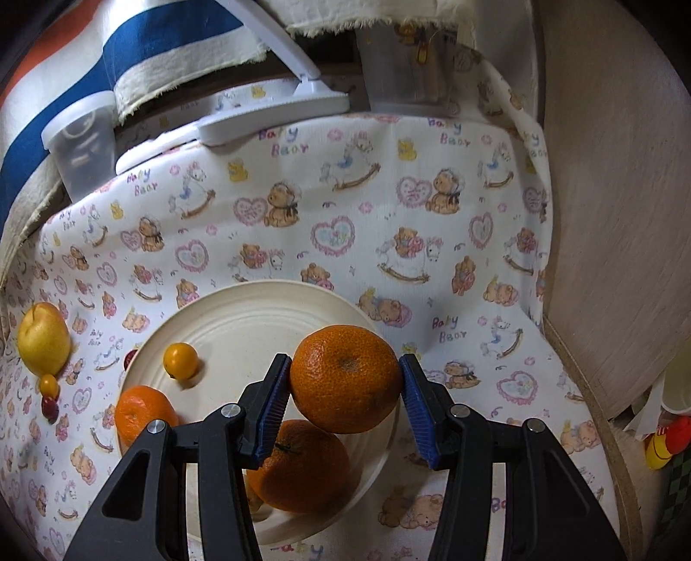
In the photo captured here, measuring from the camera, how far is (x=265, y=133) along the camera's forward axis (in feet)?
0.545

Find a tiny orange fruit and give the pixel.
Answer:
[49, 384]

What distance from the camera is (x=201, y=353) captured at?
0.186 metres

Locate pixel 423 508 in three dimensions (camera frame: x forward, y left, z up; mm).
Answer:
(108, -44, -123)

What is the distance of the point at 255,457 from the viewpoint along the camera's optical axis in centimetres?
6.2

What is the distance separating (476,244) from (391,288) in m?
0.084

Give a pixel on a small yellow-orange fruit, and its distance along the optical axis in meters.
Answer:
[180, 360], 0.158 meters

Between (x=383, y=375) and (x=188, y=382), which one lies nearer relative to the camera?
(x=383, y=375)

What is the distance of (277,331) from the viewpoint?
7.72 inches

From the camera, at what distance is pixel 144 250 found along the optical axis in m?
0.202

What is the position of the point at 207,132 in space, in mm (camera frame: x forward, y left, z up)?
(144, 98, 112)

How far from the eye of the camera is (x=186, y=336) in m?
0.192

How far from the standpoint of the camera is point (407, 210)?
199 mm

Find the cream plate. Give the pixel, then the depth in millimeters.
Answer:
[259, 311], 210 millimeters

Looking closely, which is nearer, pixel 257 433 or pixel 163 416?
pixel 257 433

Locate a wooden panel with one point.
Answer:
(613, 216)

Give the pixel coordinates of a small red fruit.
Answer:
[49,408]

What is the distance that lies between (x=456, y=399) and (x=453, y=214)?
0.142 metres

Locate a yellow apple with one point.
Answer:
[43,339]

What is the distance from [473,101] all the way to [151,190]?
1.052 feet

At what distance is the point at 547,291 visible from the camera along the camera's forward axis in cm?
19.2

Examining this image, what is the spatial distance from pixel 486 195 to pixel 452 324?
11.9cm

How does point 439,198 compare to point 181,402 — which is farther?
point 439,198
